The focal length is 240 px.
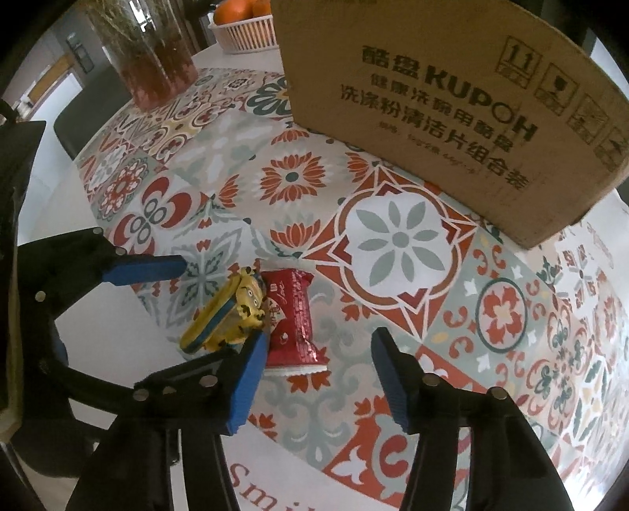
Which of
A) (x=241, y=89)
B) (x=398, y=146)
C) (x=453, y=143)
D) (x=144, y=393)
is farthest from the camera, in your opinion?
(x=241, y=89)

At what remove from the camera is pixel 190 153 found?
0.654 feet

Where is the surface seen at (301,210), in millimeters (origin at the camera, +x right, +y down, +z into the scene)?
(-11, -42, 163)

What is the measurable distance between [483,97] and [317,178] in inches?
5.10

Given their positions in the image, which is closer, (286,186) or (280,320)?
(280,320)

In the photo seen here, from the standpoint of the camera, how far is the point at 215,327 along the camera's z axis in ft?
0.38

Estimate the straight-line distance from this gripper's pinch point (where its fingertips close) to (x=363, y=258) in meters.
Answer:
0.06

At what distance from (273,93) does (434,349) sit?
0.972 feet

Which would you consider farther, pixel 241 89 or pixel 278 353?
pixel 241 89

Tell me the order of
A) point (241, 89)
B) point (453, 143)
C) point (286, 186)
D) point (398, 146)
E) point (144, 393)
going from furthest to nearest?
point (241, 89) > point (286, 186) > point (398, 146) > point (453, 143) > point (144, 393)

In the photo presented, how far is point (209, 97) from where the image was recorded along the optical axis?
0.781 ft

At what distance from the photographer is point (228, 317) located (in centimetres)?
12.0

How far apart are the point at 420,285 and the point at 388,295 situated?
2.3 cm

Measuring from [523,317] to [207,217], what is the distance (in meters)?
0.25

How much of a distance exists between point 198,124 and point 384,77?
218 millimetres

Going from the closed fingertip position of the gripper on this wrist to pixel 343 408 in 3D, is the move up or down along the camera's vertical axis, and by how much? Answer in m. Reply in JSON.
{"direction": "down", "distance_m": 0.042}

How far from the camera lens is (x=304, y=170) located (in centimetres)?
17.7

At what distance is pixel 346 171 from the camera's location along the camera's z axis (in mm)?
173

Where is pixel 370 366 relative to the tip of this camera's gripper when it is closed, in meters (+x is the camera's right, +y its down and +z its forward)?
(0.029, 0.019, 0.001)

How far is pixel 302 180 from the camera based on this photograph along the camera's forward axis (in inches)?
6.84

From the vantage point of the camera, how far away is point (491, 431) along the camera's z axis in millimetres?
49

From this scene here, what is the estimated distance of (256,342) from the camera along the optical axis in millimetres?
103

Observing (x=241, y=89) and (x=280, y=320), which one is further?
(x=241, y=89)

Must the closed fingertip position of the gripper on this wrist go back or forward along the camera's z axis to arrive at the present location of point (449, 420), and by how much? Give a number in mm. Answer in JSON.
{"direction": "back", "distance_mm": 75}

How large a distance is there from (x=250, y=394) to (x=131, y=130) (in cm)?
40.8

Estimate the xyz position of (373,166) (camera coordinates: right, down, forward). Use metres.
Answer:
(0.043, -0.082, 0.174)

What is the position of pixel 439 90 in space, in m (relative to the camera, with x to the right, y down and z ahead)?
(0.065, -0.097, 0.091)
